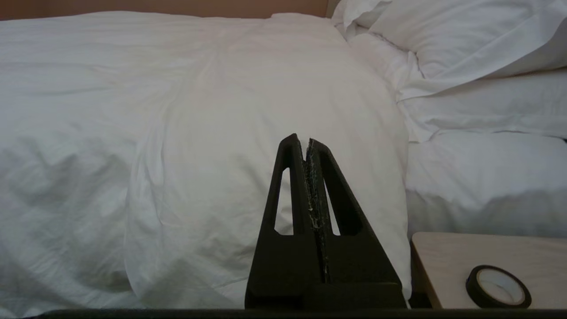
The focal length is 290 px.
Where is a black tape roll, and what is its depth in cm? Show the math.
Location: (487, 301)
Edge pixels: (466, 286), (525, 287)
Size in pixels = sqrt((525 - 466)**2 + (287 - 286)**2) = 59 px
True size ~ 5.9 cm
Distance from the camera = focal length * true size / size in pixels = 290 * 5.9 / 59 = 29.0 cm
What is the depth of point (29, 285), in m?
0.442
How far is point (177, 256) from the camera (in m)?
0.340
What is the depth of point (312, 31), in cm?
102.6
